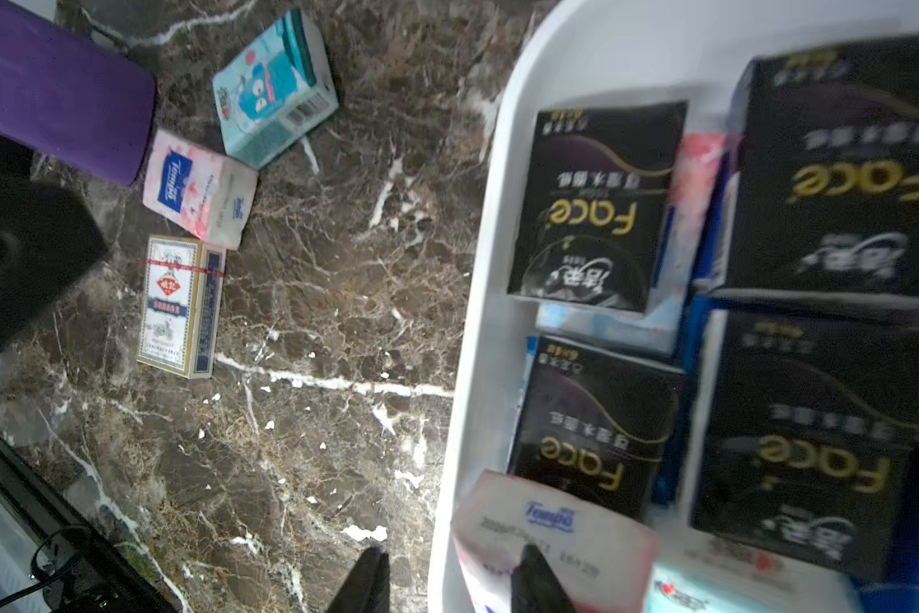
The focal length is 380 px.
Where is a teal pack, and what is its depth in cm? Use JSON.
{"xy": [273, 89], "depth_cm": 21.4}
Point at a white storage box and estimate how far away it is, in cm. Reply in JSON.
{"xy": [609, 52], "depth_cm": 12.9}
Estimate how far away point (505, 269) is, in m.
0.14
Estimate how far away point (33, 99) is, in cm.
25.0
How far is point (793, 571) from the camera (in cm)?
11.1
